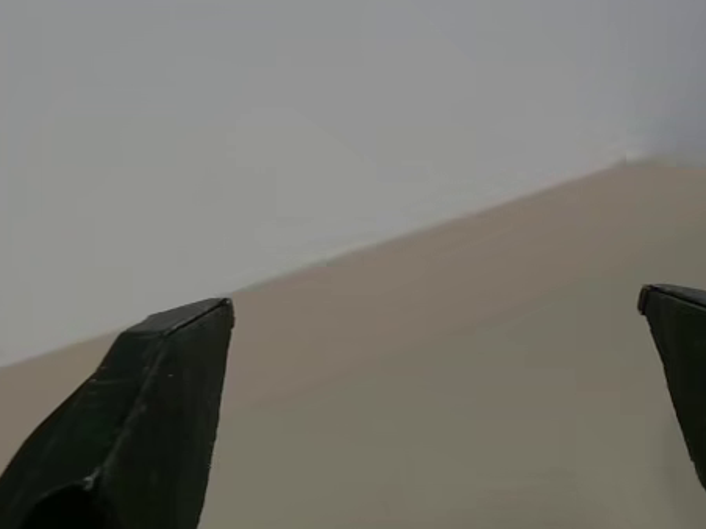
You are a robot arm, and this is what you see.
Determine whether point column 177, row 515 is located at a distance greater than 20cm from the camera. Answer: no
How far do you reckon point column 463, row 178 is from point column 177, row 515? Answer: 58.1cm
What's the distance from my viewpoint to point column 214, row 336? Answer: 9.5cm
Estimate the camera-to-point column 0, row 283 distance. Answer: 48.5cm
